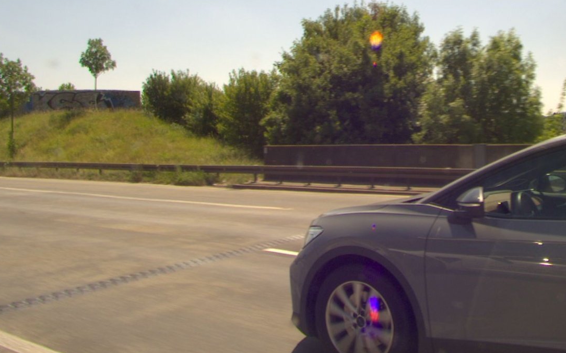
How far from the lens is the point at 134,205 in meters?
14.0

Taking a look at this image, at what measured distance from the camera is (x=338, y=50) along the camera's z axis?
21500mm

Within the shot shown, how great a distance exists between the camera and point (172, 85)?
148 feet

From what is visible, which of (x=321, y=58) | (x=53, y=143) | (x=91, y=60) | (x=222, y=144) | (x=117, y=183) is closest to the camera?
(x=117, y=183)

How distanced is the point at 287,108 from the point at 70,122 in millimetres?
24433

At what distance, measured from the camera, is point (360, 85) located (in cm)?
2238

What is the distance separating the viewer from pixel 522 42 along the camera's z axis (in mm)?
19319

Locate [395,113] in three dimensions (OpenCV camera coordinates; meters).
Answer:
(4.90, -2.62, 21.79)

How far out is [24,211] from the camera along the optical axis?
517 inches

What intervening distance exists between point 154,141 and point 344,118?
58.2ft

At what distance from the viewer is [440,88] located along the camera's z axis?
19474mm

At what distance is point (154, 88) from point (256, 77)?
17.4 meters

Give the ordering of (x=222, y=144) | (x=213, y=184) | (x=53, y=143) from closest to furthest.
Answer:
(x=213, y=184) < (x=222, y=144) < (x=53, y=143)

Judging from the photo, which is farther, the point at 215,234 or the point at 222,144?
the point at 222,144

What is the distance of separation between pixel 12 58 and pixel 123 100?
514 inches

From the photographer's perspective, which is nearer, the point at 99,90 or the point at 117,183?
the point at 117,183

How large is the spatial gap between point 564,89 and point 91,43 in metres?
38.4

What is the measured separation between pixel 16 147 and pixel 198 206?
3042 cm

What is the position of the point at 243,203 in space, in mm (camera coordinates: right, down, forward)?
(-965, 667, 13752)

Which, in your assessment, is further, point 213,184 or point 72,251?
point 213,184

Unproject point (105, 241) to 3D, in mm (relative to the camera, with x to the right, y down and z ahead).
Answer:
(-2725, 954, 8759)

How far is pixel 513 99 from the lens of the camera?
695 inches

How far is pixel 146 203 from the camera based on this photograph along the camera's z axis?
14.6 m
